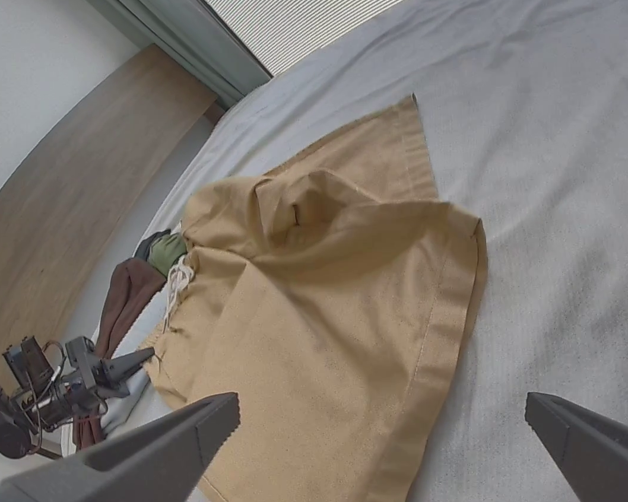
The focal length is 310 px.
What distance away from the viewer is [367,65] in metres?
0.519

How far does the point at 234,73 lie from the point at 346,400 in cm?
135.8

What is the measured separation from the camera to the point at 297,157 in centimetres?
45.2

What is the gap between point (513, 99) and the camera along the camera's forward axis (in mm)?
223

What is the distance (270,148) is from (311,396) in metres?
0.490

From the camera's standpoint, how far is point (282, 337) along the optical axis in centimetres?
24.2

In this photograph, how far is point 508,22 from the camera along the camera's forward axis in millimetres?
300

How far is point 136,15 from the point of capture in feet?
3.282

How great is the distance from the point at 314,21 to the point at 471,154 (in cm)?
112.6

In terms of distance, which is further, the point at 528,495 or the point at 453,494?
the point at 453,494

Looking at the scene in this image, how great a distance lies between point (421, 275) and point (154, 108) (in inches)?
51.62

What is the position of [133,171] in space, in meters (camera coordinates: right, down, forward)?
(-0.660, -0.275, 1.045)

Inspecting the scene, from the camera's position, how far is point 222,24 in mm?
1113

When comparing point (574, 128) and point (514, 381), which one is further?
point (574, 128)

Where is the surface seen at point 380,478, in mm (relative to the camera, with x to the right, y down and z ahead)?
(29, 117, 134)

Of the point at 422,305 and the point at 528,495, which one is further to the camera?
the point at 422,305

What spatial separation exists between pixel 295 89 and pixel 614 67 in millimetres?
725

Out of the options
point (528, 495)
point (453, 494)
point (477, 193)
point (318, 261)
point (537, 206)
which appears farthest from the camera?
point (318, 261)

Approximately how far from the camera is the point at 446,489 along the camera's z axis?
12.0 cm

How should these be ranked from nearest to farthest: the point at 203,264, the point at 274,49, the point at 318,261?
1. the point at 318,261
2. the point at 203,264
3. the point at 274,49

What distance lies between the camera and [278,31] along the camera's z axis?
1.089m

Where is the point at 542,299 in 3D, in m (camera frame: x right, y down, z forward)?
(0.118, 0.027, 0.132)

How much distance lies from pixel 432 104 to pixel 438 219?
0.657 feet
